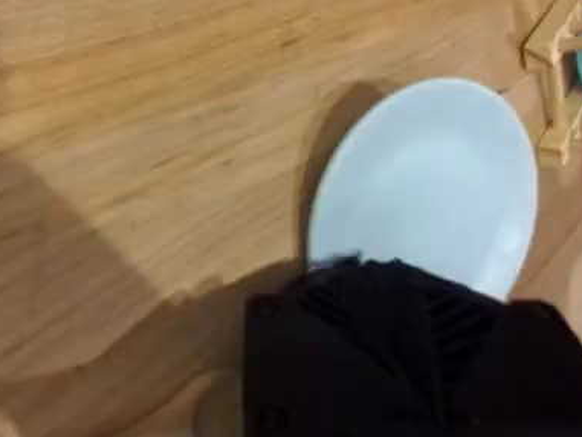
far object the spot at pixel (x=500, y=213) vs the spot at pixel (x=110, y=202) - the spot at pixel (x=500, y=213)
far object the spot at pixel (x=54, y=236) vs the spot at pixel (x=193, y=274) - the spot at pixel (x=193, y=274)
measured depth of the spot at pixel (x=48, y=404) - 12.8 centimeters
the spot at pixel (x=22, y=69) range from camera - 12.0 centimeters
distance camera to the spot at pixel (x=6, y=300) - 11.9 centimeters
